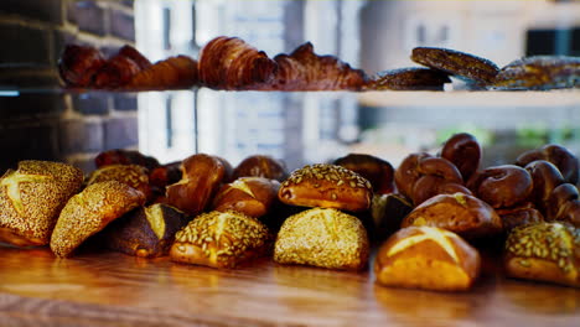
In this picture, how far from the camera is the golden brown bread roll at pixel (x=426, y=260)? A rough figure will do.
76 centimetres
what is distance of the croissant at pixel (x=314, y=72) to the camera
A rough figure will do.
102 centimetres
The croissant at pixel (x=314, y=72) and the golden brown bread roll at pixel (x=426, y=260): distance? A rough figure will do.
35 centimetres
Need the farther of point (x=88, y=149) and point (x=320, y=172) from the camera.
point (x=88, y=149)
